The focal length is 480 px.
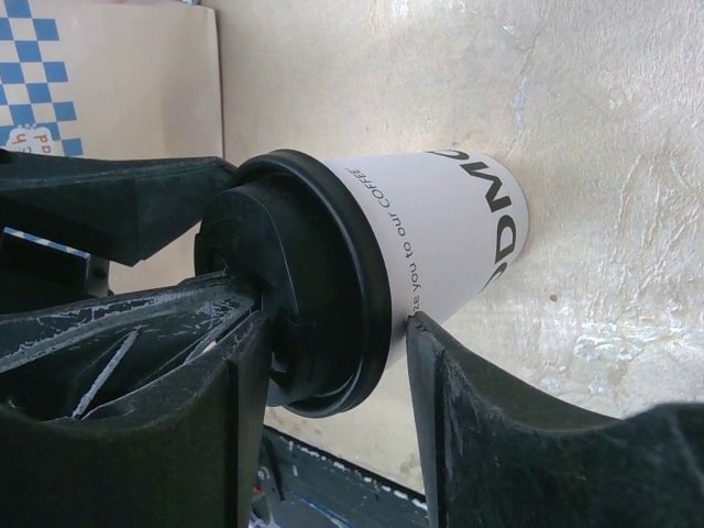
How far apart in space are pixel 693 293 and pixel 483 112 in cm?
10.8

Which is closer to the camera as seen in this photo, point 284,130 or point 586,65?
point 586,65

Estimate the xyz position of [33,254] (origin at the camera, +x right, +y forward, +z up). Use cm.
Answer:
(-12.8, 18.8, 0.4)

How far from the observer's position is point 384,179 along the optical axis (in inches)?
6.11

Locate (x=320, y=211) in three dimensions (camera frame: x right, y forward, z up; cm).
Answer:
(-0.9, 14.0, 1.5)

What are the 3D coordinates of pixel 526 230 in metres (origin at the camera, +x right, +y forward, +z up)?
(0.076, 0.209, 0.015)

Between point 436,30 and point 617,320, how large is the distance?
0.486 feet

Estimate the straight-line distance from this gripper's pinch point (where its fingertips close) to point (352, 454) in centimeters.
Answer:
27.1

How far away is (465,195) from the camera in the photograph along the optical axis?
176 millimetres

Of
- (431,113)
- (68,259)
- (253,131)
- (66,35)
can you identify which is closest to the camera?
(68,259)

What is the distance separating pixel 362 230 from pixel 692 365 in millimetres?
141

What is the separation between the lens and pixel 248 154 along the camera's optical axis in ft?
1.186

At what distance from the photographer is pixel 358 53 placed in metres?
0.254

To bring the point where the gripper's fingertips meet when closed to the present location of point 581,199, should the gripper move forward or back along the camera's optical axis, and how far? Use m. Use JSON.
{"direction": "forward", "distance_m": 0.043}

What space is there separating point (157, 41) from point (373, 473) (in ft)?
1.148

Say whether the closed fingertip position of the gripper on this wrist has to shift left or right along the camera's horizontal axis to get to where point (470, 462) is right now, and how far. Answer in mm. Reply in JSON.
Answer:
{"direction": "right", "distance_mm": 23}

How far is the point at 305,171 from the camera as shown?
142 millimetres

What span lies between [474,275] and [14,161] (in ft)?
0.554

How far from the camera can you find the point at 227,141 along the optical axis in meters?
0.377

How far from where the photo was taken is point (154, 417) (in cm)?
6.7

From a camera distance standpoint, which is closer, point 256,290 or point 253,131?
point 256,290

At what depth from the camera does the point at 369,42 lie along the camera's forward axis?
0.246 meters

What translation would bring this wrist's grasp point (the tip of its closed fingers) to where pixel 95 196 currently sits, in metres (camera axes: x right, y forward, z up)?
(-0.088, 0.019, 0.042)

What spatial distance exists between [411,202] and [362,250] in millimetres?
31

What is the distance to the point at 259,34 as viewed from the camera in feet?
1.014

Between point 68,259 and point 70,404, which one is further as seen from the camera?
point 68,259

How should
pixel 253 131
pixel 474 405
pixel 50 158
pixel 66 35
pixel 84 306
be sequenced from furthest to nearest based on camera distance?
pixel 253 131
pixel 66 35
pixel 50 158
pixel 84 306
pixel 474 405
